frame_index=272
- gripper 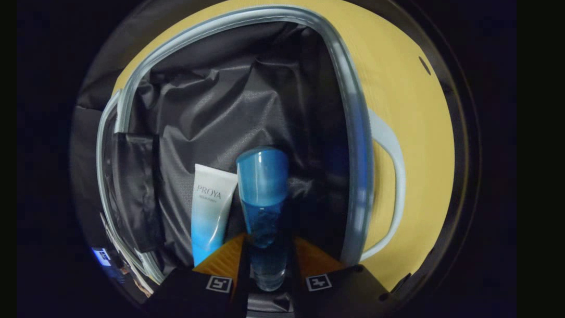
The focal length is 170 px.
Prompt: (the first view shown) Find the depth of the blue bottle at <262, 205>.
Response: 10.9 cm

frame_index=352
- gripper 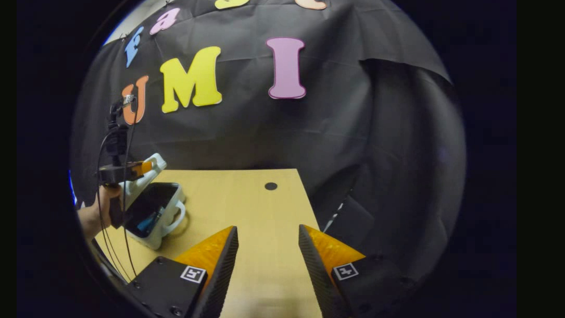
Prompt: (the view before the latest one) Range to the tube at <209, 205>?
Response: 15.3 cm

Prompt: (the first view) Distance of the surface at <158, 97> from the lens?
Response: 17.3 cm

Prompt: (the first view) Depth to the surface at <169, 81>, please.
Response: 17.2 cm

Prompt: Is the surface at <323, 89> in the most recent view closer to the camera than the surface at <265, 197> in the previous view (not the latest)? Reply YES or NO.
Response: NO

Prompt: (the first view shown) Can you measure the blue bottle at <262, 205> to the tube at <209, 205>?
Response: 7.6 cm

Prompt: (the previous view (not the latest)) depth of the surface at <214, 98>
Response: 16.6 cm

